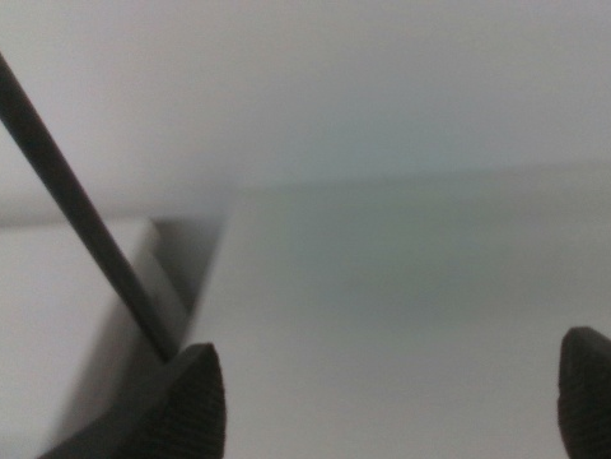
State the lateral offset of the dark pole with respect to the gripper tips. Answer in mm.
=> Left 225 millimetres.
The dark pole — depth (mm)?
=> About 341 millimetres.
Vertical misalignment, gripper frame, to the dark pole: how much and which way (mm)?
=> Up 20 millimetres.
